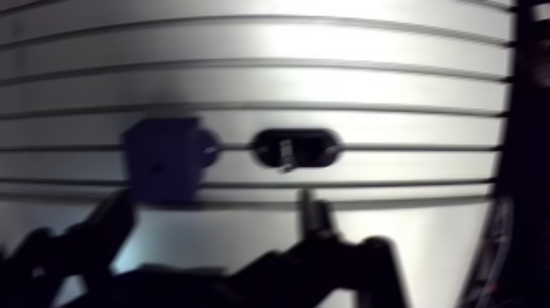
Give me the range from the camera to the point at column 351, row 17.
Around 36.2cm
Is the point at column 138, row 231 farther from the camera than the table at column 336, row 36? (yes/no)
Yes
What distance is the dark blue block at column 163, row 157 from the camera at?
Around 33.7cm
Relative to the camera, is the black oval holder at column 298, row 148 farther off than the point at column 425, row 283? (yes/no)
No
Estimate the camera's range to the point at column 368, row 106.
Around 40.1cm
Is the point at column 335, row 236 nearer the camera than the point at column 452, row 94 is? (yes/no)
Yes
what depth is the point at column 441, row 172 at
Around 42.6cm
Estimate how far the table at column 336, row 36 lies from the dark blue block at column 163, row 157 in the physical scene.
Around 23.2cm
